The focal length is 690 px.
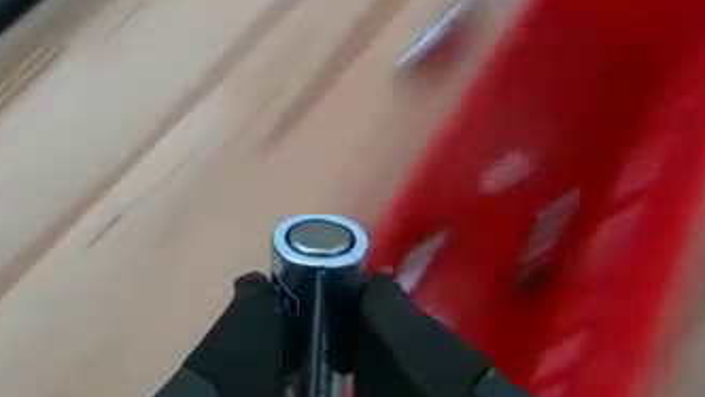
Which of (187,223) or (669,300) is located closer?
(669,300)

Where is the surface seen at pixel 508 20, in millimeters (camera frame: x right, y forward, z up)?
(89, 414, 104)

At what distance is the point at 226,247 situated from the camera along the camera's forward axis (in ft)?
1.033

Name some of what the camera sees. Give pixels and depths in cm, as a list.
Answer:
- battery [317,336]: 9.8 cm

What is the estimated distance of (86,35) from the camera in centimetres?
33.4

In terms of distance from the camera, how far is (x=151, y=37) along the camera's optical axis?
34.4 cm

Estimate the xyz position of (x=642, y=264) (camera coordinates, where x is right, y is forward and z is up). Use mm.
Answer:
(107, 274, -25)

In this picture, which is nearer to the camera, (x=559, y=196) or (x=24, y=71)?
(x=24, y=71)

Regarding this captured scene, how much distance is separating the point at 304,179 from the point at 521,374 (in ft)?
0.434

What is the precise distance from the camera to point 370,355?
8.8 centimetres

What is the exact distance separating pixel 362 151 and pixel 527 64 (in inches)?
4.54

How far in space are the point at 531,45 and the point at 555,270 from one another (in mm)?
140

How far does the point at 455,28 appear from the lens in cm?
40.1

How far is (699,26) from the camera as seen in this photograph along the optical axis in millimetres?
376

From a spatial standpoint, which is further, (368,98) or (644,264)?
(368,98)

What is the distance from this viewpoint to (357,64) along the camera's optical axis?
0.374 metres

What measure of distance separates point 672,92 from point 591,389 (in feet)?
0.573

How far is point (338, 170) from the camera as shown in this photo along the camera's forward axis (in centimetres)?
34.7
